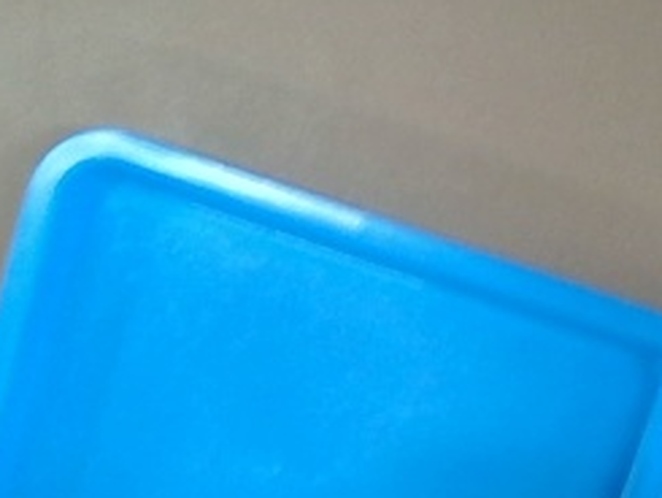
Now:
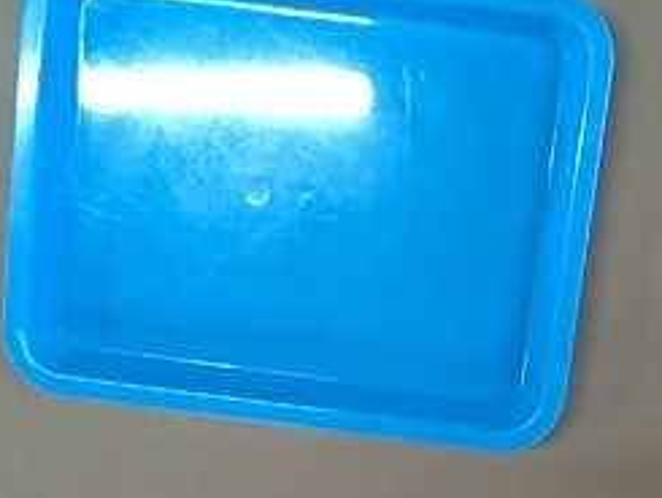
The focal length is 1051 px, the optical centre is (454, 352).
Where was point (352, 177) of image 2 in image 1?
[380, 467]
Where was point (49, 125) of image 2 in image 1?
[29, 342]
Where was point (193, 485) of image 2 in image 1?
out of view
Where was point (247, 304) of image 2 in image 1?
out of view
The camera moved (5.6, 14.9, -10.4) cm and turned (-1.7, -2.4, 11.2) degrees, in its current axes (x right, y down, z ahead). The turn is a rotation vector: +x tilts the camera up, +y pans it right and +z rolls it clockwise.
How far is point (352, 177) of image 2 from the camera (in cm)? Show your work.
Same point in image 1: (380, 467)
Lens distortion: small
Corrected for the turn = (380, 467) rotated by (1.7, 2.4, -11.2) degrees = (445, 443)
Disparity in y = 443 − 177 = 266 px
Pixels from centre = 443 − 352 = 91 px
Depth = (focal length × move down − pixels from centre × move ahead) ÷ disparity = (1051 × 14.9 − 91 × (-10.4)) ÷ 266 = (15659.9 − (-946.4)) ÷ 266 = 16606.3 ÷ 266 = 62.4 cm
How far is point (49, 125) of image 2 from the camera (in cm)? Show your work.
Same point in image 1: (29, 342)
Lens distortion: small
Corrected for the turn = (29, 342) rotated by (1.7, 2.4, -11.2) degrees = (82, 389)
Disparity in y = 389 − 125 = 264 px
Pixels from centre = 389 − 352 = 37 px
Depth = (focal length × move down − pixels from centre × move ahead) ÷ disparity = (1051 × 14.9 − 37 × (-10.4)) ÷ 264 = (15659.9 − (-384.8)) ÷ 264 = 16044.7 ÷ 264 = 60.8 cm
